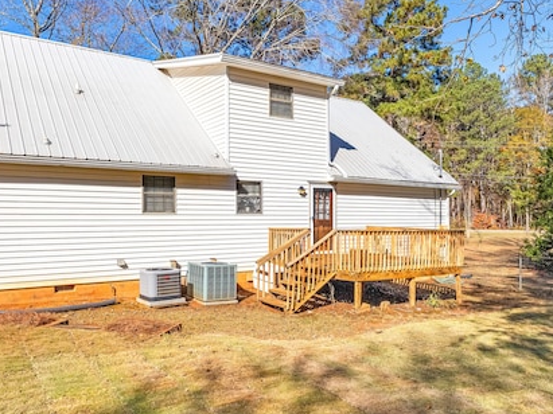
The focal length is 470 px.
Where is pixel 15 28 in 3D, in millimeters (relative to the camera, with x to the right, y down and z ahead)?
(-11276, -7729, 21394)

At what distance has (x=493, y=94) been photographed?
39.7 metres

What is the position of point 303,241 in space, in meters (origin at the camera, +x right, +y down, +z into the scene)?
(0.62, 0.78, 10.72)

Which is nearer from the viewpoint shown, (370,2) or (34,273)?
(34,273)

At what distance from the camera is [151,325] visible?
24.3ft

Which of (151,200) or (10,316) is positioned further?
(151,200)

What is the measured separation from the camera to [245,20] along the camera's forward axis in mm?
22418

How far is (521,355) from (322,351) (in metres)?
2.63

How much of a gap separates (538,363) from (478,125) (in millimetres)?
37009

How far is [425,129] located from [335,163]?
19342mm

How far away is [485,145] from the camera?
3600 centimetres

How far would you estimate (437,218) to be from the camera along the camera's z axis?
15.4 metres

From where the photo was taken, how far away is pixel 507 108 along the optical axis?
41.3m

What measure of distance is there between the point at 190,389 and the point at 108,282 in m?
5.47

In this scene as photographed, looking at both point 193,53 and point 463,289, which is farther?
point 193,53

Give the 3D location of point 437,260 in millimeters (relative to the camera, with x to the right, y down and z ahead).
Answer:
(3586, 1178, 10274)

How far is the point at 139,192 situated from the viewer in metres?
9.98

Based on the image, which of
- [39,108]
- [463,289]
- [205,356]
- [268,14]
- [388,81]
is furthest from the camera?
[388,81]

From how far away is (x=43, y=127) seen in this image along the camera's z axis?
948 centimetres

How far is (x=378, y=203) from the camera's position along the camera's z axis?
45.3 feet

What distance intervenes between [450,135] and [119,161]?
32396mm

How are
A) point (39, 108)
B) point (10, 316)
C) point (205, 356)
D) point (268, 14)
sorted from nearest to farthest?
point (205, 356), point (10, 316), point (39, 108), point (268, 14)

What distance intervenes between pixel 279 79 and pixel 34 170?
5.79 meters
